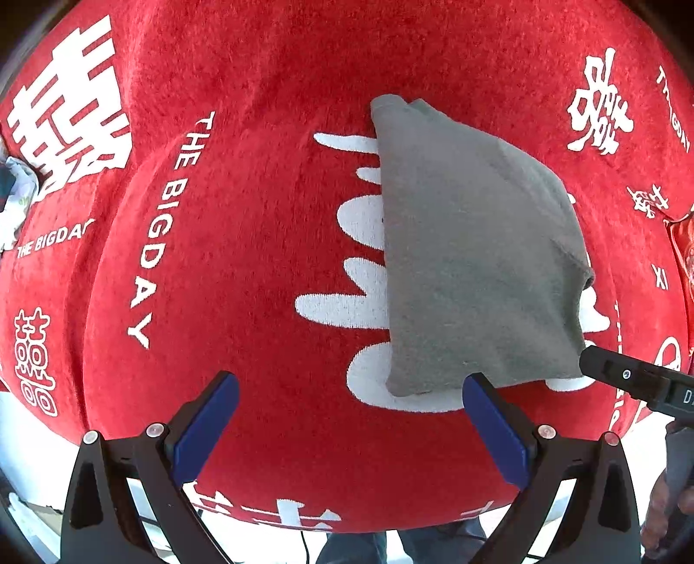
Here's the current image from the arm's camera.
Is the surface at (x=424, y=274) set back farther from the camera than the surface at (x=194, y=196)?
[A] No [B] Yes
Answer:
[A] No
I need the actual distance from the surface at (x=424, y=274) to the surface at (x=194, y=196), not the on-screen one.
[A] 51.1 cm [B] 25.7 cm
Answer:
[B] 25.7 cm
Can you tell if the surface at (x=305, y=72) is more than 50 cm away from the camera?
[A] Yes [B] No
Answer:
[B] No
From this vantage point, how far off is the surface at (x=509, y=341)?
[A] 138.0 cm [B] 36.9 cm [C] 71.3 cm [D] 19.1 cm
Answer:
[D] 19.1 cm
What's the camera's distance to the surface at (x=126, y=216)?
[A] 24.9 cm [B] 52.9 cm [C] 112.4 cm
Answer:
[A] 24.9 cm
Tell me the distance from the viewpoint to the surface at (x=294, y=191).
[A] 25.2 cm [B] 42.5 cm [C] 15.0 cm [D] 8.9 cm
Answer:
[A] 25.2 cm
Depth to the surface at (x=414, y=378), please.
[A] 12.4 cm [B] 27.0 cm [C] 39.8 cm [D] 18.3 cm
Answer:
[D] 18.3 cm
